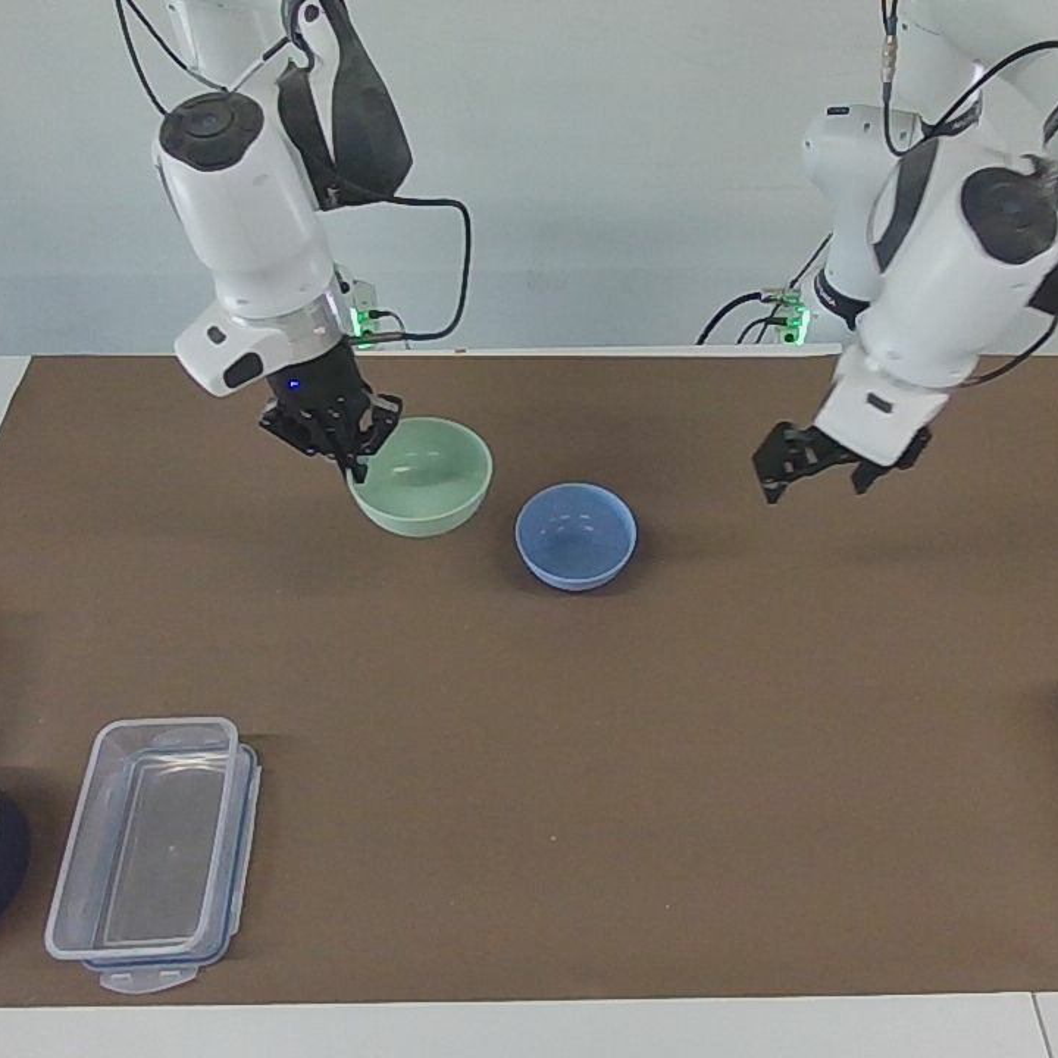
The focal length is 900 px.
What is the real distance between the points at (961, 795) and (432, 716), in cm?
54.0
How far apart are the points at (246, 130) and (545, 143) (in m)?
1.186
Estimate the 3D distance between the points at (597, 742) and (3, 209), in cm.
160.8
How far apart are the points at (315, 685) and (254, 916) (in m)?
0.230
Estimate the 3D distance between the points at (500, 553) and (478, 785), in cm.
27.7
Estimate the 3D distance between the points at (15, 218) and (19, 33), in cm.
39.0
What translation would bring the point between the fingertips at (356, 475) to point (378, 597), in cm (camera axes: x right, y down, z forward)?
-1.2, 12.9, 14.8
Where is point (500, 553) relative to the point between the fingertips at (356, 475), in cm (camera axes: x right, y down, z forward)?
12.2, 8.0, 18.5
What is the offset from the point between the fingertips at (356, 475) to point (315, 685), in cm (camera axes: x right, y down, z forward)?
-6.4, 21.7, 8.4
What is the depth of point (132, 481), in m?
1.107
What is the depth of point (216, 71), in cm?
101.8
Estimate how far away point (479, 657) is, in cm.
97.7
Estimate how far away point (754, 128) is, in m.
1.654
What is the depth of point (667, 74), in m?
1.564
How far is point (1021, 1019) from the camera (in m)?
0.779
